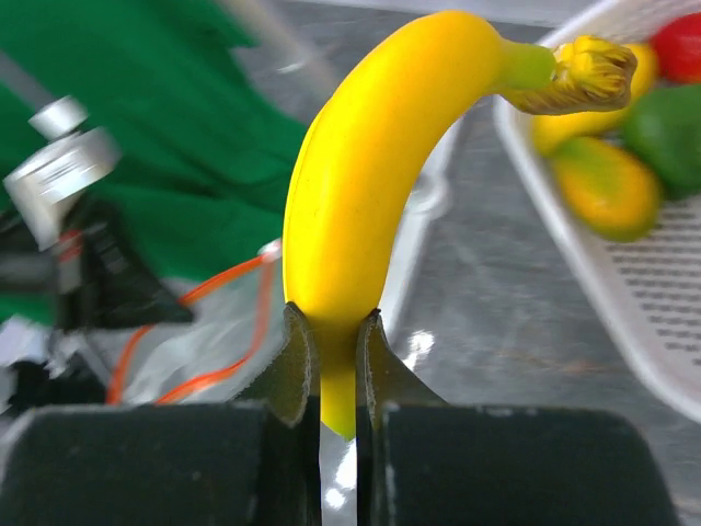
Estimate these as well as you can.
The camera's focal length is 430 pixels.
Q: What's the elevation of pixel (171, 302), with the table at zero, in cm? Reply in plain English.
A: It's 21.1 centimeters up.
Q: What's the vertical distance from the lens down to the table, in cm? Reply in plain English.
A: It's 44.9 centimeters up.
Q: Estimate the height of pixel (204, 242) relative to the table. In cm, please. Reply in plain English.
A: It's 7.4 centimeters up.
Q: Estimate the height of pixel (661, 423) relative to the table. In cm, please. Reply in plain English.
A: Its height is 0.0 centimeters.
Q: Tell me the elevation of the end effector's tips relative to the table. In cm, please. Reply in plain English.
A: The tips are 32.1 centimeters up.
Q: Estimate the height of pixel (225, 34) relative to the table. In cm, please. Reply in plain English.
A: It's 15.7 centimeters up.
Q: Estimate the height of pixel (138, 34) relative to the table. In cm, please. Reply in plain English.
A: Its height is 24.3 centimeters.
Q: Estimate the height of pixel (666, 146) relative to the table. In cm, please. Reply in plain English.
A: Its height is 6.4 centimeters.
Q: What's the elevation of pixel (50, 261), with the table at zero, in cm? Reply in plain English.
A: It's 30.4 centimeters up.
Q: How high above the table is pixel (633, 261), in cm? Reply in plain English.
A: Its height is 0.0 centimeters.
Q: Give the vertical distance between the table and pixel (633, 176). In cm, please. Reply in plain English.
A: Its height is 6.6 centimeters.
